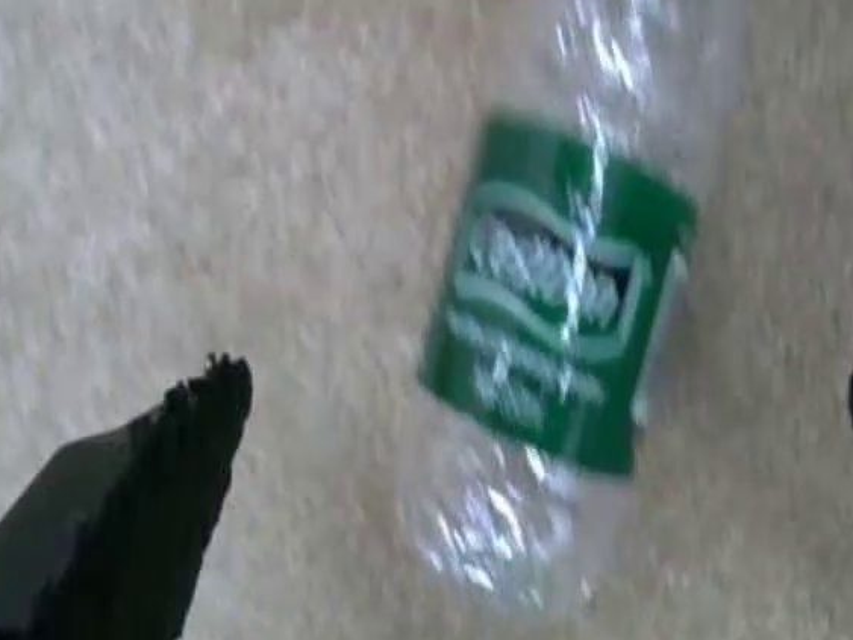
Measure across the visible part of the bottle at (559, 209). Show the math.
Physical size ≈ 5.5 cm
Opposite edges: (468, 185), (689, 245)
Apparent size = sqrt((689 - 468)^2 + (245 - 185)^2) = 229 px
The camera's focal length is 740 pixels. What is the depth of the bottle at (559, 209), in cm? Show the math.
Depth = focal length * physical size / apparent size = 740 * 5.5 / 229 = 17.8 cm
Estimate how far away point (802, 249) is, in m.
0.209
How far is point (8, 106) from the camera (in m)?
0.318
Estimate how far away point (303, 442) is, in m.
0.271
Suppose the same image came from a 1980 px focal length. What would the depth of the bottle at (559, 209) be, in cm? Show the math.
Depth = focal length * physical size / apparent size = 1980 * 5.5 / 229 = 47.6 cm
